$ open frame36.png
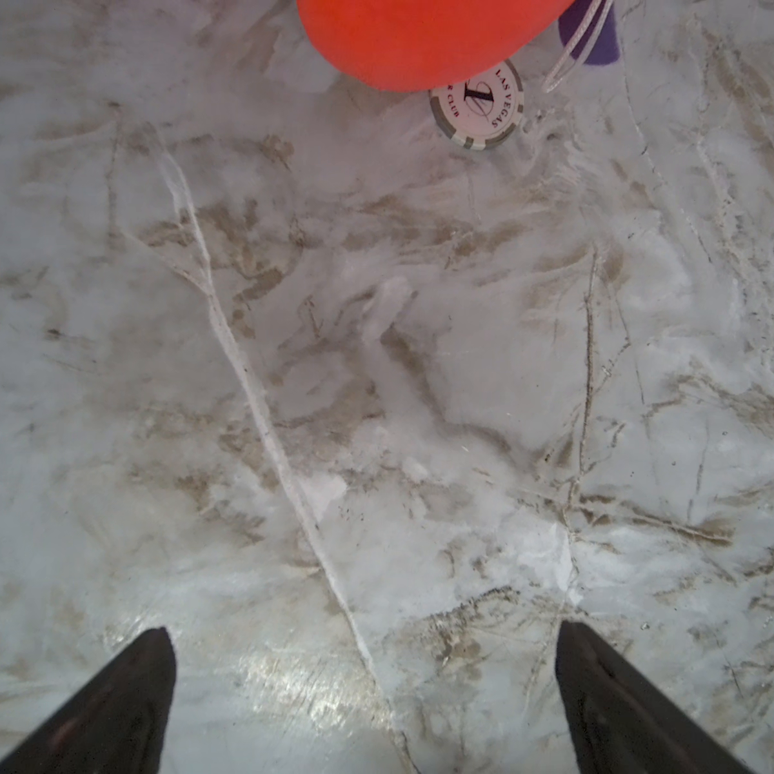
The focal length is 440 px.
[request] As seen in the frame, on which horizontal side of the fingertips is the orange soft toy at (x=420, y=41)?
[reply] Right.
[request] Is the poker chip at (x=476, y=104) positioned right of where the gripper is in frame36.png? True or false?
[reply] True.
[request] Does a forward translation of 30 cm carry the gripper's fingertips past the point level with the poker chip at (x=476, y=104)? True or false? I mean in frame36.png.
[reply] True.
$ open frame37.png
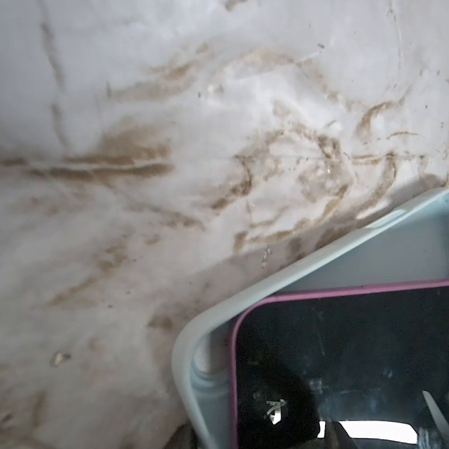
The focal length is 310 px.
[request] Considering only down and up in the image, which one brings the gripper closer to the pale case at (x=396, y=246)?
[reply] Up.
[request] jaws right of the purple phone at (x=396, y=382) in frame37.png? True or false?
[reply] False.
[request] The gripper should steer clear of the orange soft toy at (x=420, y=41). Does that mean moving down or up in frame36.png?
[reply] Down.
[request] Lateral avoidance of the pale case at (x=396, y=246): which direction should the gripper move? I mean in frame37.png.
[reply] Left.
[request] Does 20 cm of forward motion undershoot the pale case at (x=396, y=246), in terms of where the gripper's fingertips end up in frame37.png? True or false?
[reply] False.
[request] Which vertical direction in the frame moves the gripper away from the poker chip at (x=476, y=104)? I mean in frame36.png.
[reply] Down.
